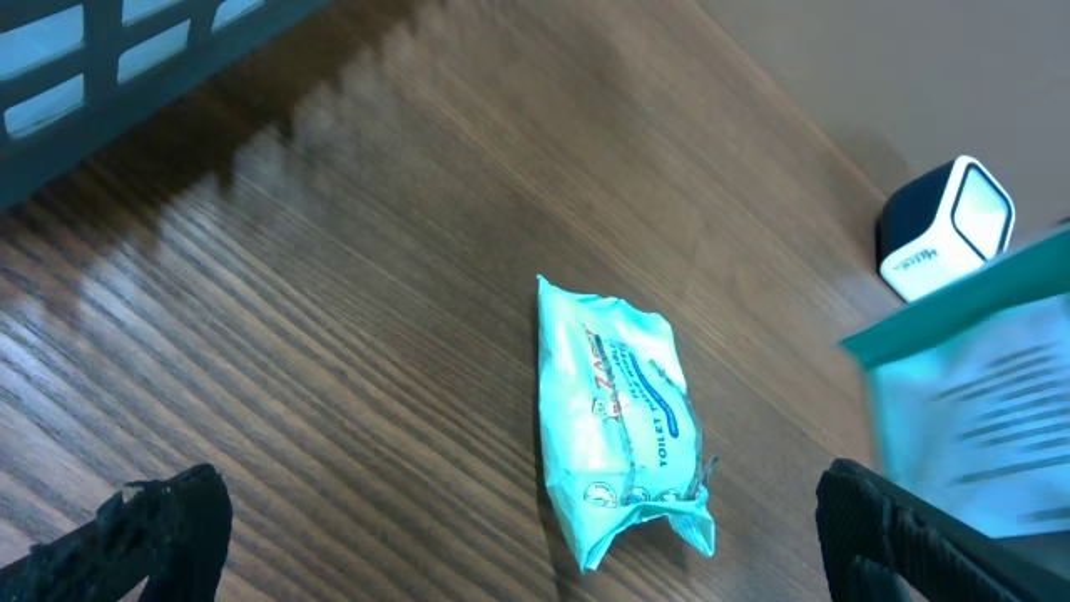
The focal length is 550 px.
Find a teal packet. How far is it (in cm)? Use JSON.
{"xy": [622, 433], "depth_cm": 20.7}
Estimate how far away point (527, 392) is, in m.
0.238
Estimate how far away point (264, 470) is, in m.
0.171
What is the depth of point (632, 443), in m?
0.206
